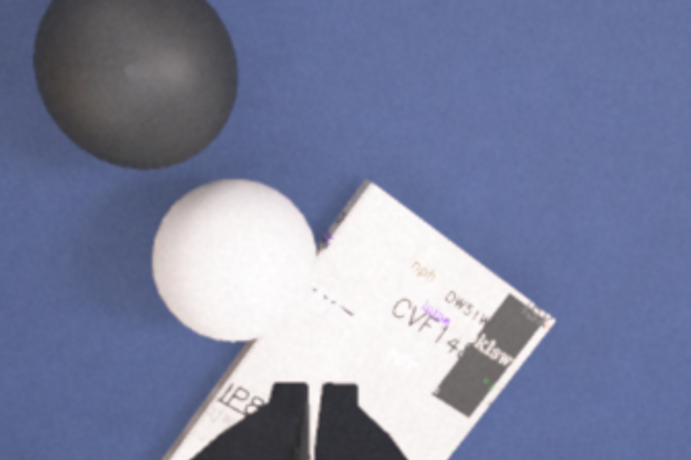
if the hand moves 10 centimetres straight ahead, does it still fall short of the book
Answer:
yes
How should I move — left/right, up/down — so the gripper aims at the ball at pixel (135,67) in cm?
Answer:
left by 6.4 centimetres, then up by 6.5 centimetres
How far is it, along the gripper's heading, from the fingertips to the ball at pixel (234,260) in cm?
Answer:
about 10.6 centimetres
Say how the jaws should travel, in their own frame, to arrive at point (434,184). Give it in cm.
Answer:
right by 4.3 centimetres, then up by 0.2 centimetres, then forward by 19.5 centimetres
so is the ball at pixel (234,260) left of the tool tip or what
Answer:
yes
How far forward is the ball at pixel (135,67), measured from the fingertips along where the gripper points in cm?
Answer:
about 10.1 centimetres
so is the book left of the tool tip or what
Answer:
no
